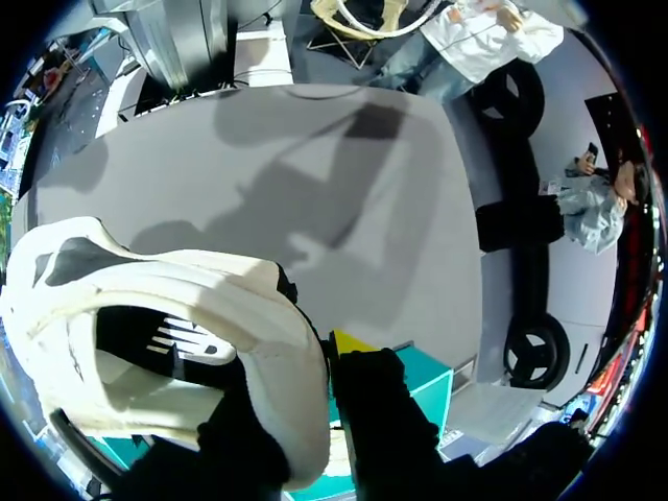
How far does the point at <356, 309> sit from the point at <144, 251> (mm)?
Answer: 428 mm.
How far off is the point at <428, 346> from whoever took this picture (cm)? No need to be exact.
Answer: 46 cm.
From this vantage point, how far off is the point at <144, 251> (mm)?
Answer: 313 mm.
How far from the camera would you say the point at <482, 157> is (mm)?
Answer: 1583 mm.
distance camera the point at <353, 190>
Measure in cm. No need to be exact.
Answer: 41 cm.
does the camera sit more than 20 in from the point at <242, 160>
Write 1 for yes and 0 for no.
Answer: 0
